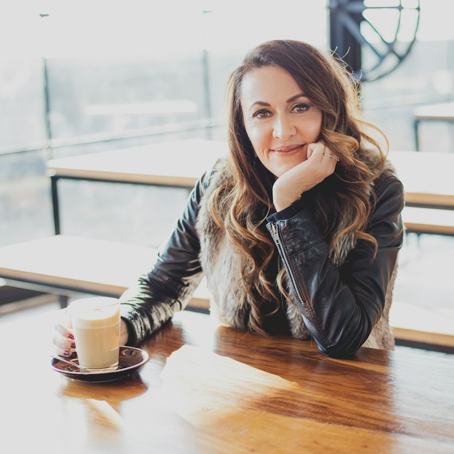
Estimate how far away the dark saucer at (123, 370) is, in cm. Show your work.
Opposite edges: (52, 368), (148, 359)
True size ≈ 15.8 cm
Apparent size = sqrt((148 - 52)^2 + (368 - 359)^2) = 96 px
Focal length ≈ 860 px
Distance from the camera = focal length * true size / apparent size = 860 * 15.8 / 96 = 141.5 cm
